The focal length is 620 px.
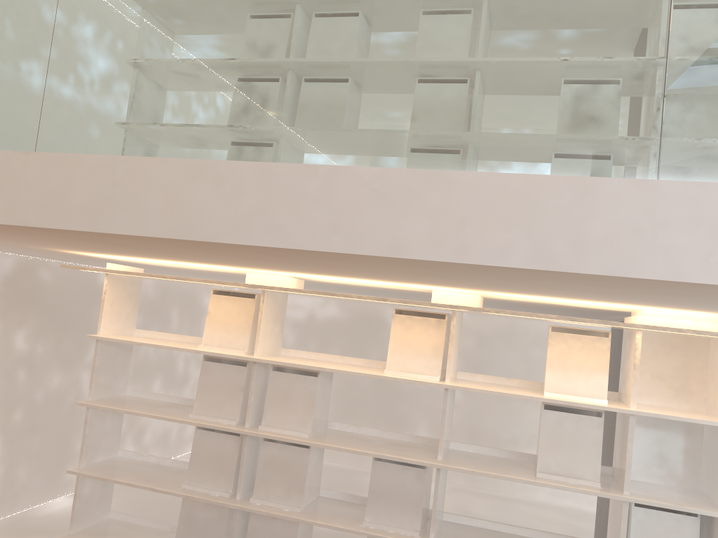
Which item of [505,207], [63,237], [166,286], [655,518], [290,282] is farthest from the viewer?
[166,286]

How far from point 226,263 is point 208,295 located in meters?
4.39

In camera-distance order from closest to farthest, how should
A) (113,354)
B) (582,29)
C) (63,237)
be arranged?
(582,29), (63,237), (113,354)

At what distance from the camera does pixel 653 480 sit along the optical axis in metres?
2.67

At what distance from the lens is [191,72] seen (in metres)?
1.84

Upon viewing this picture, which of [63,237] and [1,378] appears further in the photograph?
[1,378]

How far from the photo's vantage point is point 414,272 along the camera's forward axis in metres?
1.90

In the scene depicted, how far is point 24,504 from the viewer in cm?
450

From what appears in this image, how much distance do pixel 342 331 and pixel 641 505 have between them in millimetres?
4643

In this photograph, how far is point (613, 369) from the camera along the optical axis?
13.9ft

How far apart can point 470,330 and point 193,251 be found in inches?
197

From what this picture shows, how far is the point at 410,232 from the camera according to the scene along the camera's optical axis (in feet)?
4.95

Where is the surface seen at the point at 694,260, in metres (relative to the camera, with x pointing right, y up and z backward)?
(0.72, 0.02, -1.34)

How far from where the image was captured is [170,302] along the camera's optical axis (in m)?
6.10

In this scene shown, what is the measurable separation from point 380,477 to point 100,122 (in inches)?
72.3

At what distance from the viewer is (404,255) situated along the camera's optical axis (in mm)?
1509

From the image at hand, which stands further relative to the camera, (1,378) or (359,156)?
(1,378)

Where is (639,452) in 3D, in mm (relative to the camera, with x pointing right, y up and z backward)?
(1215, -796, -2690)

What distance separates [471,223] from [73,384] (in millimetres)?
4349

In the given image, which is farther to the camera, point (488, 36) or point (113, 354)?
point (113, 354)

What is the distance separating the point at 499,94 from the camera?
1.60 meters

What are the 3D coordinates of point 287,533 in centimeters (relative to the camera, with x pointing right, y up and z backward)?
(-32, -121, -283)

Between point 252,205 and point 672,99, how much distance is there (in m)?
1.07
